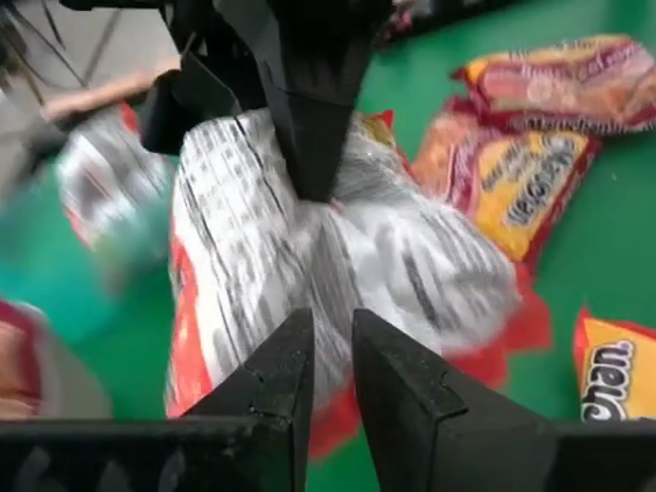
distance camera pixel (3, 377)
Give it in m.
0.212 m.
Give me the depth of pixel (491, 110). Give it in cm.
32.5 cm.
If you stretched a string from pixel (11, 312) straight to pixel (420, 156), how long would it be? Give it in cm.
25.7 cm.
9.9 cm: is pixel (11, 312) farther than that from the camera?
Yes.
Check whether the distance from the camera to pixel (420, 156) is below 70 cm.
Yes.
